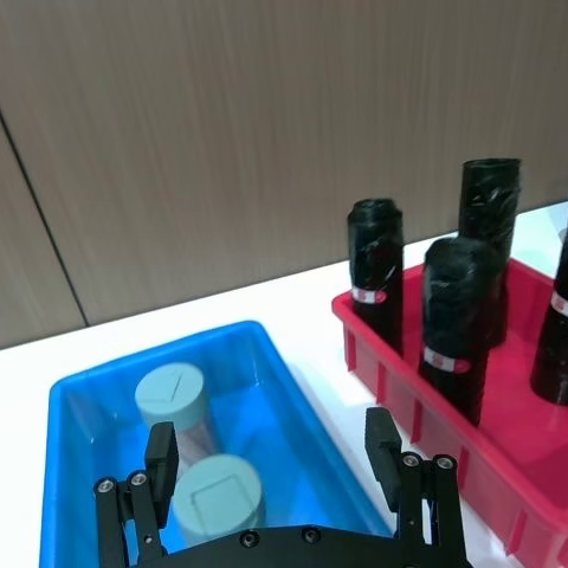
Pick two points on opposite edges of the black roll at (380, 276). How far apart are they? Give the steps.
True span ≈ 3.9 cm
Opposite edges: (350, 276), (401, 276)
Apparent span = 401 - 350 = 51 px
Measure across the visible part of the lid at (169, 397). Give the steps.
True span ≈ 4.9 cm
Opposite edges: (135, 397), (206, 397)
Apparent span = 206 - 135 = 71 px
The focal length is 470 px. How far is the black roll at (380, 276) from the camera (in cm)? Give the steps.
Distance = focal length × true span / apparent span = 470 × 3.9 / 51 = 35.9 cm
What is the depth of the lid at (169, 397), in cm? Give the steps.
Distance = focal length × true span / apparent span = 470 × 4.9 / 71 = 32.4 cm
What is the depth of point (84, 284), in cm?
54.0
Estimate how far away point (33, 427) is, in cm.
43.8
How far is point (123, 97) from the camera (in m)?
0.457
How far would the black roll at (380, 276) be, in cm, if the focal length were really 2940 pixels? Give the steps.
Distance = focal length × true span / apparent span = 2940 × 3.9 / 51 = 224.8 cm
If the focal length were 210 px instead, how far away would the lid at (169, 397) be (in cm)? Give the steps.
Distance = focal length × true span / apparent span = 210 × 4.9 / 71 = 14.5 cm
